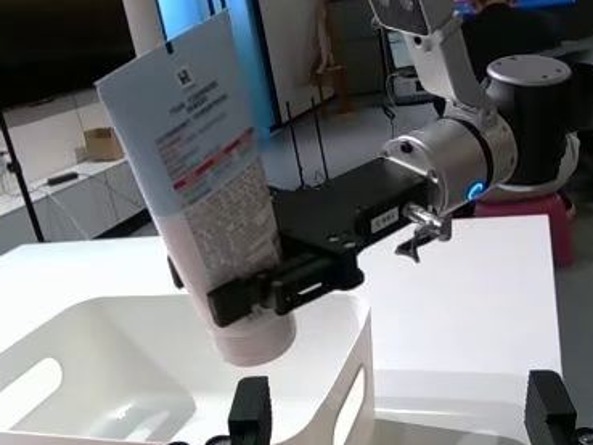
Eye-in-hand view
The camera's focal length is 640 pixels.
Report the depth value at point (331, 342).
about 54.1 cm

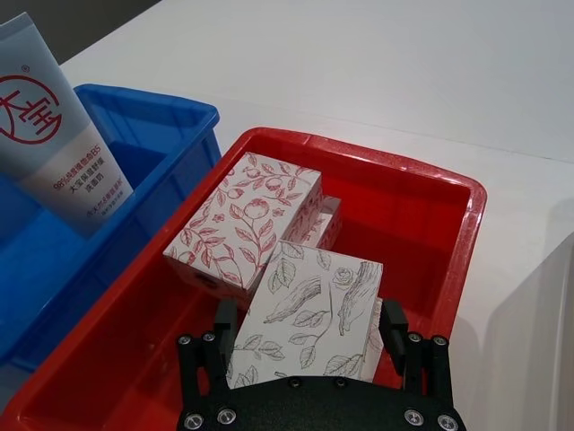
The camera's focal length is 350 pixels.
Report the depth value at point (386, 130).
about 41.8 cm

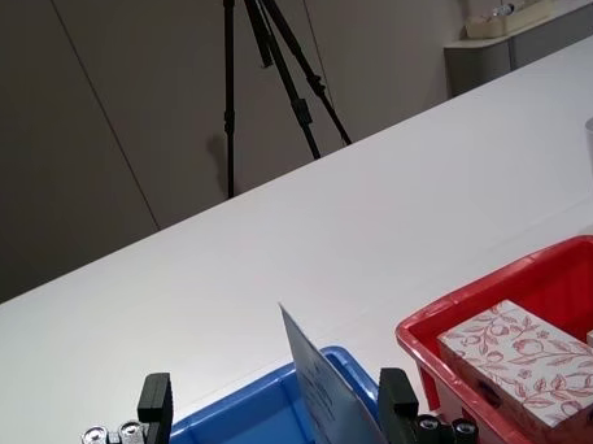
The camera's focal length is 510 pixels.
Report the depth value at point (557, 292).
about 42.6 cm

